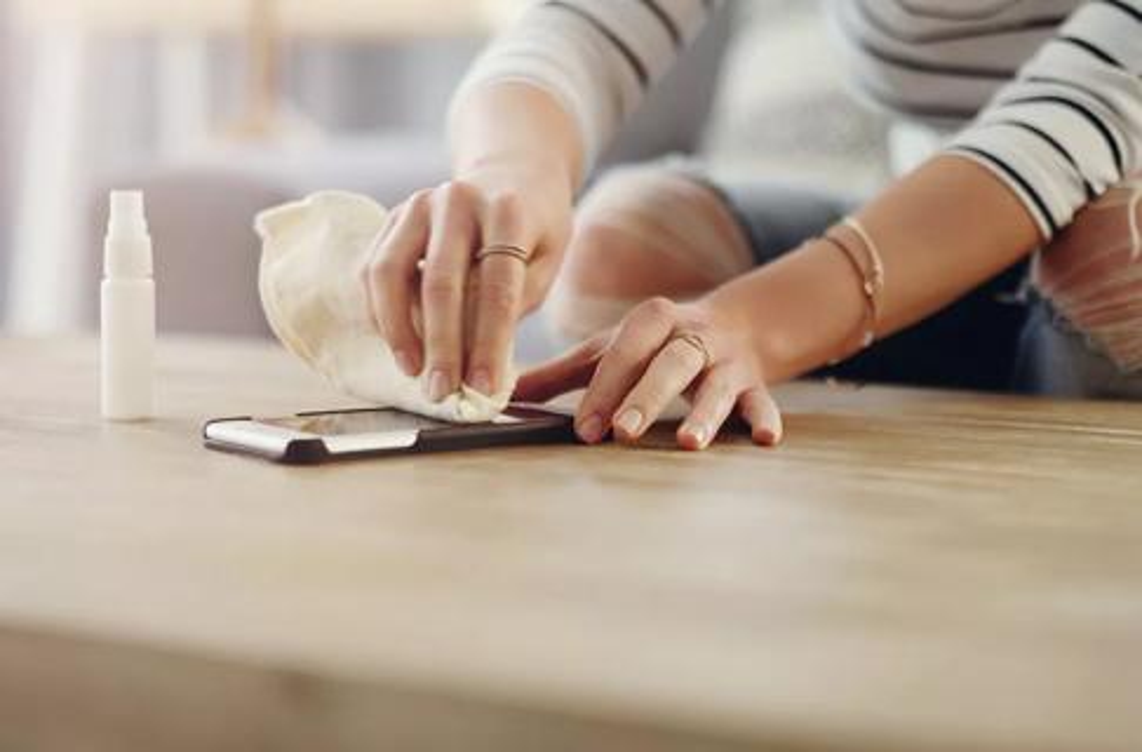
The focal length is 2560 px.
What size is the pump dispenser along its longest edge? (Unit: mm)
Answer:
Approx. 93 millimeters.
Give your best guess for how wide the pump dispenser is. (Unit: mm)
Answer:
Approx. 21 millimeters.
Before I go further, how long is the smartphone? (Unit: mm)
Answer:
Approx. 136 millimeters.
Which one is deeper in the image, the beaded bracelet at (865, 276) or the smartphone?
Answer:
The beaded bracelet.
